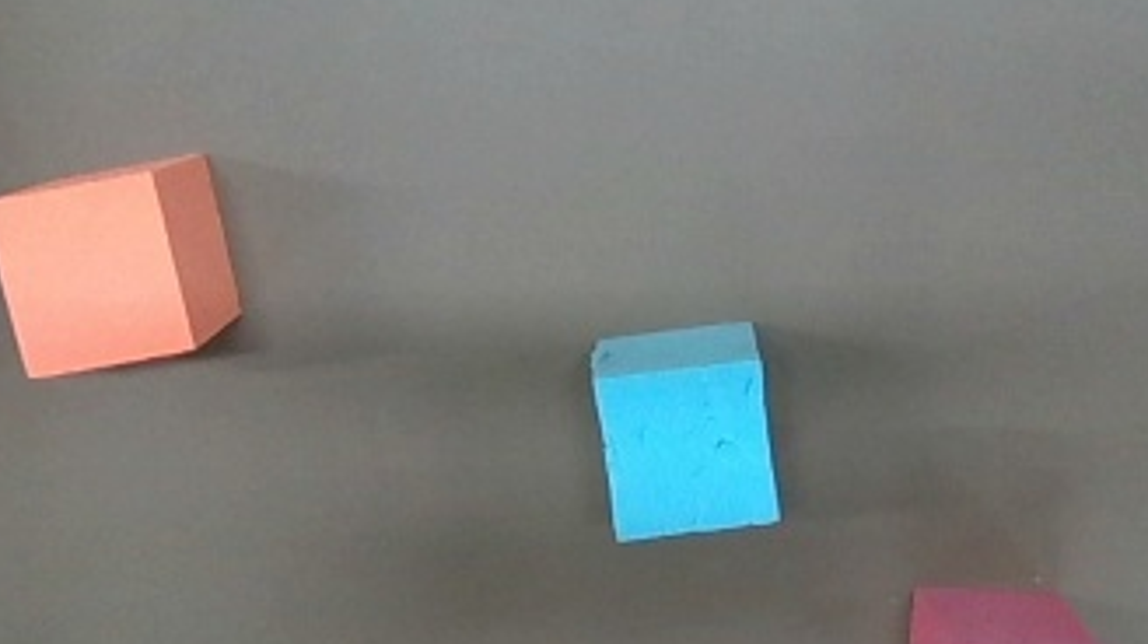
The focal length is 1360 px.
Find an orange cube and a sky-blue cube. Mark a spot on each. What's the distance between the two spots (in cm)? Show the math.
Orange cube: pixel (117, 271), depth ~ 45.2 cm
Sky-blue cube: pixel (677, 393), depth ~ 46.0 cm
Offset across the image ~ 19.2 cm
Depth offset = 46.0 - 45.2 = 0.8 cm
Distance = sqrt(offset across the image**2 + depth offset**2) = sqrt(19.2**2 + 0.8**2) = 19.2 cm
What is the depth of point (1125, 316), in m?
0.51
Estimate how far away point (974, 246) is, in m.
0.51
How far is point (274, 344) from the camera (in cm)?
52.0
